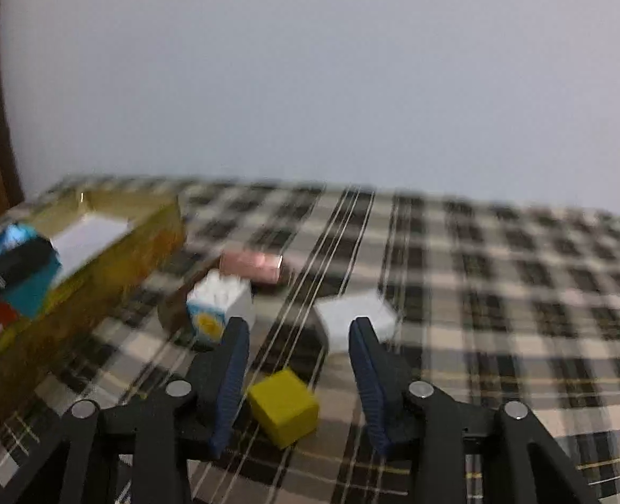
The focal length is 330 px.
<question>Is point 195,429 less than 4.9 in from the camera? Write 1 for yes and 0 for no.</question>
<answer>1</answer>
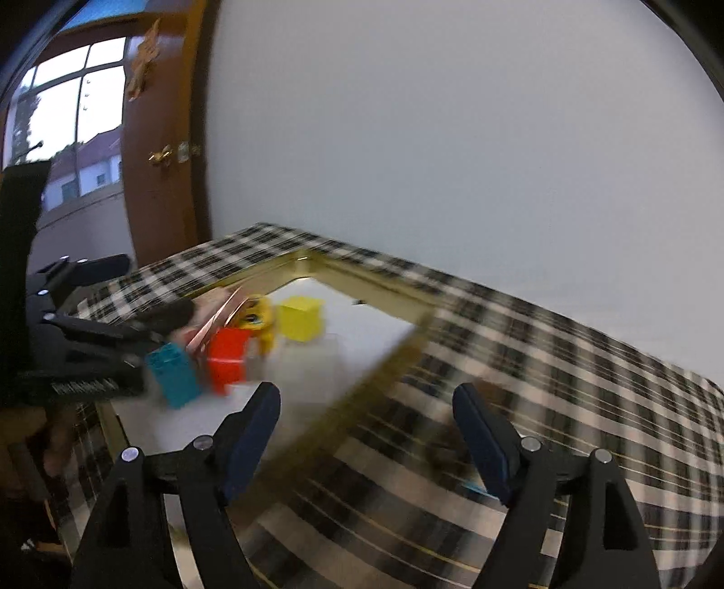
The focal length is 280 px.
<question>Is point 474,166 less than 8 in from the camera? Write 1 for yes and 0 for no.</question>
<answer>0</answer>
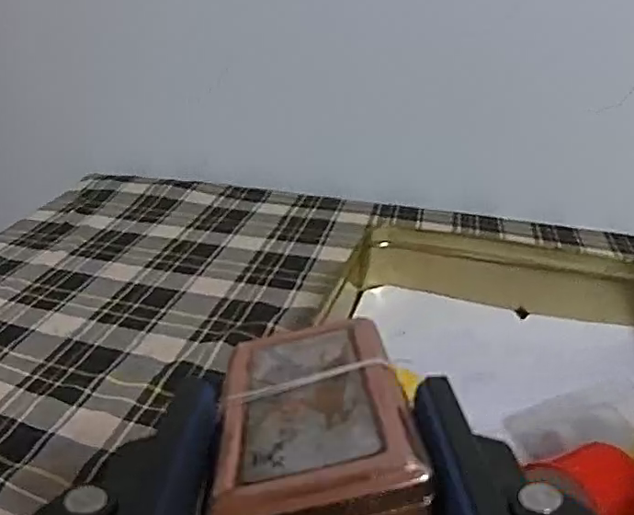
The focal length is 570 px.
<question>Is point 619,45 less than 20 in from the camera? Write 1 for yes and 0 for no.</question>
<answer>1</answer>
